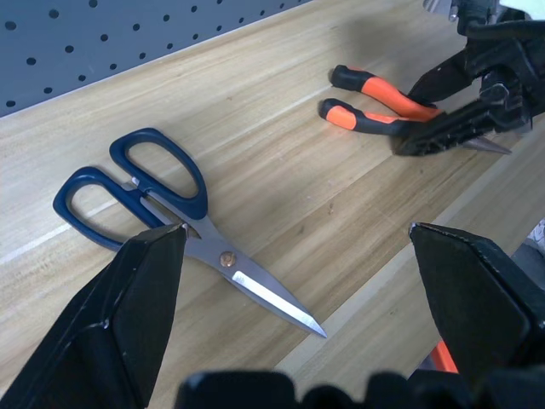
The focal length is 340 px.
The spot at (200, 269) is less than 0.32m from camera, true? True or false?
true
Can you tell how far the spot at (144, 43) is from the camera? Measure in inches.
10.0in
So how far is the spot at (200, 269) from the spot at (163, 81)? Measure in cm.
15.4cm
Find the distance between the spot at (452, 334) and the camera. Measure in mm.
82mm
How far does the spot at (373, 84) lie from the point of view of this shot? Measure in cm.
27.5cm
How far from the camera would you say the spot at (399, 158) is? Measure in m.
0.262m
